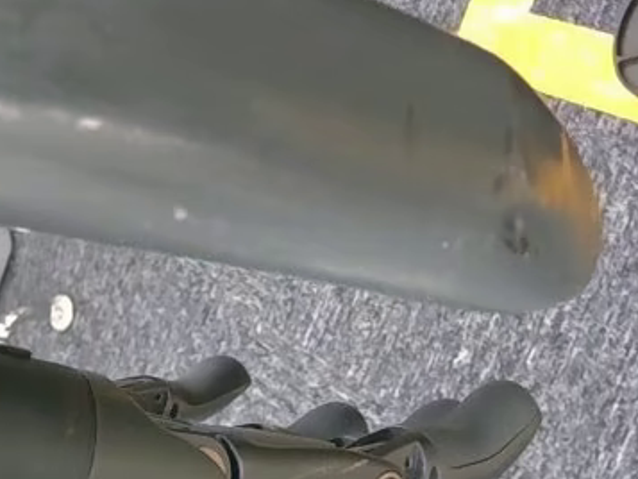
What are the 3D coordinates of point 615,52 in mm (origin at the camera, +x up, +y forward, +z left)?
(168, 683, -267)

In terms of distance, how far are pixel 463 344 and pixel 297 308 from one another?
0.726 ft

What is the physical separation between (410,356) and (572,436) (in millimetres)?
186

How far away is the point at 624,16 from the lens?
0.677 m

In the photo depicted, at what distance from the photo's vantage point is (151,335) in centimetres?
108.0

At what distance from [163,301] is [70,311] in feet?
0.730

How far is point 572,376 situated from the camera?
2.334ft

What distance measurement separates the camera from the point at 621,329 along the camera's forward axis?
27.00 inches

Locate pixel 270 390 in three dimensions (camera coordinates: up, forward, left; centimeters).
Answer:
(-18.2, 93.5, 5.8)

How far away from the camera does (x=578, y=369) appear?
0.709 metres

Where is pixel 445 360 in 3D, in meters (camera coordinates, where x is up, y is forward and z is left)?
(-0.124, 0.794, -0.131)

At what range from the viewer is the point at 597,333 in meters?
0.700

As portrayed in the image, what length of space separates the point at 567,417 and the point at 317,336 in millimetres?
302

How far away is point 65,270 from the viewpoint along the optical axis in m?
1.228

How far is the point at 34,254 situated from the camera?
1.288m

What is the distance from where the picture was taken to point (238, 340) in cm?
97.1
